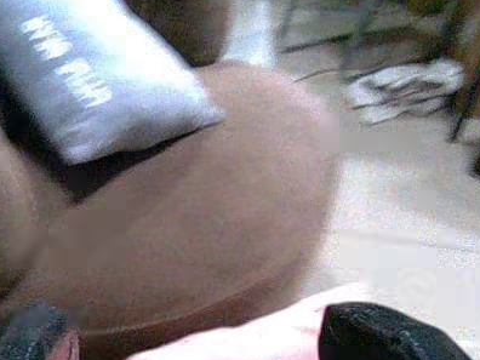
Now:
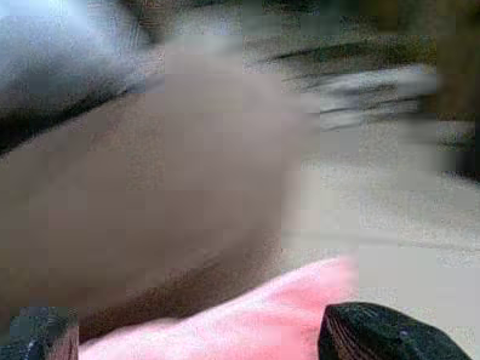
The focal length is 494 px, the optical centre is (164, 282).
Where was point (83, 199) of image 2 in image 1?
[168, 230]
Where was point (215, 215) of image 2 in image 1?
[267, 243]
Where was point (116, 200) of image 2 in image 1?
[194, 232]
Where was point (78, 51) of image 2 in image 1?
[164, 107]
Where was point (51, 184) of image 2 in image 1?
[144, 216]
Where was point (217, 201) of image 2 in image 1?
[269, 232]
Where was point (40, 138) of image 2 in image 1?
[130, 173]
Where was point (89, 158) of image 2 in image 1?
[170, 193]
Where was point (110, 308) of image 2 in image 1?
[191, 316]
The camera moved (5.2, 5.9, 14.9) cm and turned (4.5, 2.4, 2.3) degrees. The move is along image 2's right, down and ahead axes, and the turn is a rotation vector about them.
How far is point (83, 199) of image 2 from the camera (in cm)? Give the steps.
Same point in image 1: (168, 230)
Lens distortion: small
With the camera's turn undone = (168, 230) rotated by (-4.5, -2.4, -2.3) degrees = (146, 269)
Parallax in y = 269 - 199 = 70 px
Pixels from centre = 269 - 282 = -13 px
Depth = (focal length * move down - pixels from centre * move ahead) / parallax = (494 * 5.9 - (-13) * 14.9) / 70 = (2914.6 - (-193.7)) / 70 = 3108.3 / 70 = 44.4 cm
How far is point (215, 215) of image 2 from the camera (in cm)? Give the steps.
Same point in image 1: (267, 243)
Lens distortion: small
With the camera's turn undone = (267, 243) rotated by (-4.5, -2.4, -2.3) degrees = (244, 278)
Parallax in y = 278 - 215 = 63 px
Pixels from centre = 278 - 282 = -4 px
Depth = (focal length * move down - pixels from centre * move ahead) / parallax = (494 * 5.9 - (-4) * 14.9) / 63 = (2914.6 - (-59.6)) / 63 = 2974.2 / 63 = 47.2 cm
